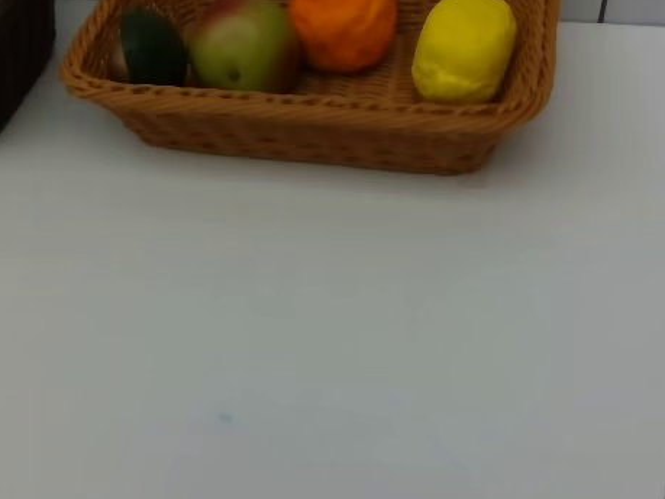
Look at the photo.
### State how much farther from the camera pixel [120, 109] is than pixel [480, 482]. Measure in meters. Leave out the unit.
0.117

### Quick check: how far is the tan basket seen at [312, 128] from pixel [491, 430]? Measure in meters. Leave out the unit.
0.207

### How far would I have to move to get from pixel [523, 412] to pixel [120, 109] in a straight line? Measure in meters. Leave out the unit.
0.290

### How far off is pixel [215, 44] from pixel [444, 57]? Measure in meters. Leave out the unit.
0.143

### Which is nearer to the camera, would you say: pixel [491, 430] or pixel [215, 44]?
pixel [491, 430]

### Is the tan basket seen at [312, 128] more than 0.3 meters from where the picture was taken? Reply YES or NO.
YES.

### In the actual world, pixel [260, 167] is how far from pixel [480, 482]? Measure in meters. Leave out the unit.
0.259

